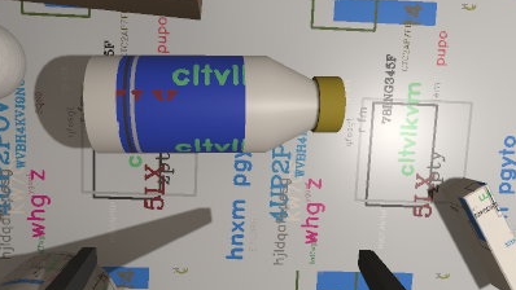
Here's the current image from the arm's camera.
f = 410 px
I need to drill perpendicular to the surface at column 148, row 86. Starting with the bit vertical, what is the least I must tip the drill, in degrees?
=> 20
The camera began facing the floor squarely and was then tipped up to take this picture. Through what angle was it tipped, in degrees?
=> 8
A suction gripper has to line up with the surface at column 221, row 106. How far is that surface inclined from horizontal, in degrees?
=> 3
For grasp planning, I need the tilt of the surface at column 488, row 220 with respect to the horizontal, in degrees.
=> 0
